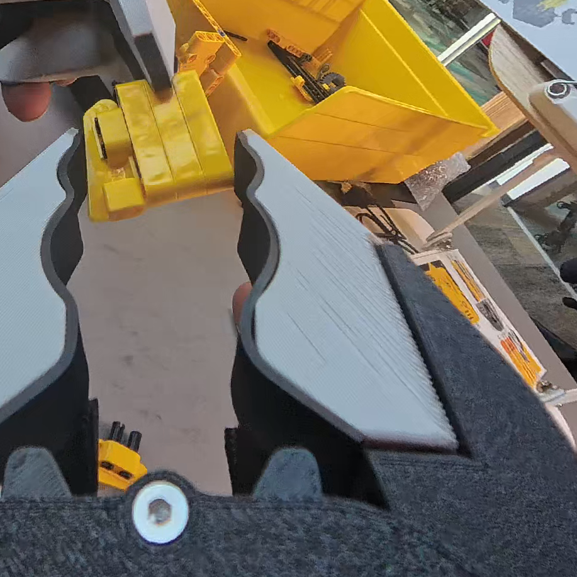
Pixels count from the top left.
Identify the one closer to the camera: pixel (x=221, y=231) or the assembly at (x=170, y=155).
the assembly at (x=170, y=155)
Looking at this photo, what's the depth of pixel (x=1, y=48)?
~6.4 inches
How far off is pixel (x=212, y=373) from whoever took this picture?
~9.9 inches
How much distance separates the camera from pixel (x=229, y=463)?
~9.2 inches
